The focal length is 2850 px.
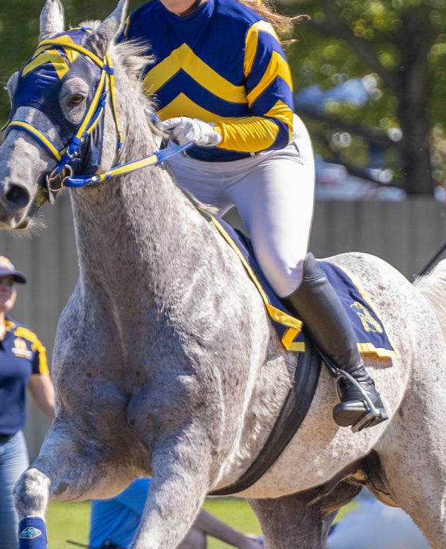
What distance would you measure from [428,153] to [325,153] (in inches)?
166

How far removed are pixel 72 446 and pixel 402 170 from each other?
88.9 feet

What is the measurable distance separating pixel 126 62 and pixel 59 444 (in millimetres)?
1291

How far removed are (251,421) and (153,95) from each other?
1.16m

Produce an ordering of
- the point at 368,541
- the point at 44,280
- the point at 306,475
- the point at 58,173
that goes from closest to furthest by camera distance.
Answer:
the point at 58,173
the point at 306,475
the point at 368,541
the point at 44,280

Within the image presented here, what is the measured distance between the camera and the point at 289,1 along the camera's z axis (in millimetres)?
34484

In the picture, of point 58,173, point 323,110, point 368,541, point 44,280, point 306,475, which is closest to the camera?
point 58,173

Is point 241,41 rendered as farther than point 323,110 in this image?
No

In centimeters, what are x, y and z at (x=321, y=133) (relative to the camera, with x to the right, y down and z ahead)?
(131, -188, 3787)

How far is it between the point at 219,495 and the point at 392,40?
25.0 meters

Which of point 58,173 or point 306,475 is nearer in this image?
point 58,173

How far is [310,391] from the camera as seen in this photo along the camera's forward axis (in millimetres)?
9932

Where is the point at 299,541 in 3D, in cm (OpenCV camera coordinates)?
(30, 104, 1106)

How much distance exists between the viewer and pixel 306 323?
10.0m

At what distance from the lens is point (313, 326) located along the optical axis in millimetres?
9975

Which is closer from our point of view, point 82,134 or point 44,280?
point 82,134

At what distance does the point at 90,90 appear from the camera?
8.61m

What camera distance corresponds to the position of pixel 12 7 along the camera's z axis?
32767mm

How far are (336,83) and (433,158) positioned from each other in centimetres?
320

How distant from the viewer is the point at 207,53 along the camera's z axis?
957 cm

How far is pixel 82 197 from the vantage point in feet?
29.5

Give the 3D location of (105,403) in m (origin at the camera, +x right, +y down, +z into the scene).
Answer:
(-0.37, 0.41, 8.91)

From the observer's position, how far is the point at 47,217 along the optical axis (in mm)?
29857
